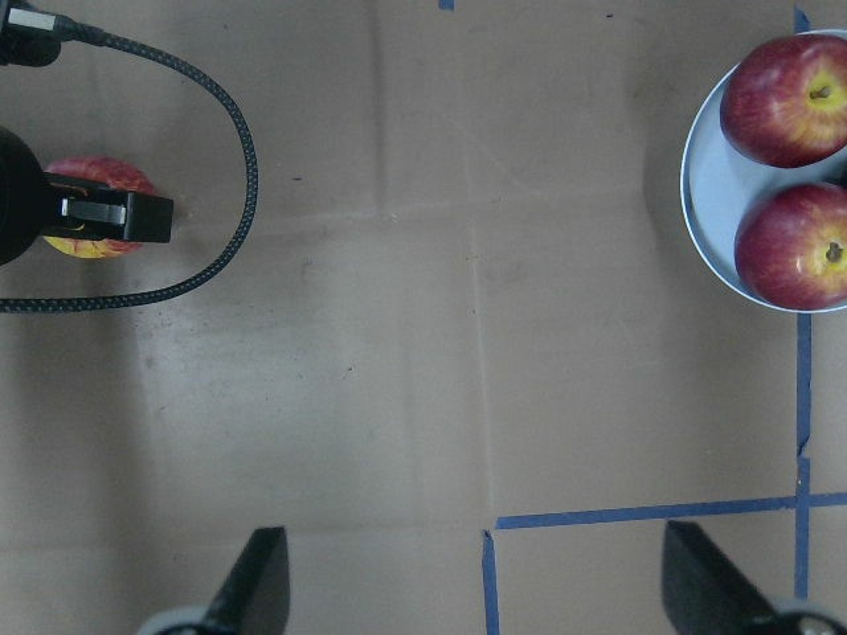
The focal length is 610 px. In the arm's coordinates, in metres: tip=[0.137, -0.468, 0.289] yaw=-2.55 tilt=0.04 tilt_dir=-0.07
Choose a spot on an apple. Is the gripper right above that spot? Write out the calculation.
Apple: pixel (784, 102)
Going straight down, the gripper lands at: (457, 364)
Gap right in the picture ≈ 0.189 m
Gap up in the picture ≈ 0.162 m
Picture right, in the arm's axes = (cos(yaw), sin(yaw)) = (cos(-2.55), sin(-2.55)) = (-0.830, -0.558)
Picture up, in the arm's axes = (-sin(yaw), cos(yaw)) = (0.558, -0.830)
Move = gap right * picture right + gap up * picture up = 0.189 * (-0.830, -0.558) + 0.162 * (0.558, -0.830) = (-0.066, -0.240) m
Target = tip + move = (0.137, -0.468) + (-0.066, -0.240) = (0.071, -0.708) m
Distance to move = sqrt((-0.066)^2 + (-0.240)^2) = 0.249 m
Lined up (within 0.02 m)? 0.249 >= 0.02, so no
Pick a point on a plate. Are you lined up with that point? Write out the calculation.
Plate: pixel (721, 181)
Going straight down, the gripper lands at: (457, 364)
Gap right in the picture ≈ 0.182 m
Gap up in the picture ≈ 0.126 m
Picture right, in the arm's axes = (cos(yaw), sin(yaw)) = (cos(-2.55), sin(-2.55)) = (-0.830, -0.558)
Picture up, in the arm's axes = (-sin(yaw), cos(yaw)) = (0.558, -0.830)
Move = gap right * picture right + gap up * picture up = 0.182 * (-0.830, -0.558) + 0.126 * (0.558, -0.830) = (-0.081, -0.206) m
Target = tip + move = (0.137, -0.468) + (-0.081, -0.206) = (0.056, -0.674) m
Distance to move = sqrt((-0.081)^2 + (-0.206)^2) = 0.221 m
Lined up (within 0.02 m)? 0.221 >= 0.02, so no
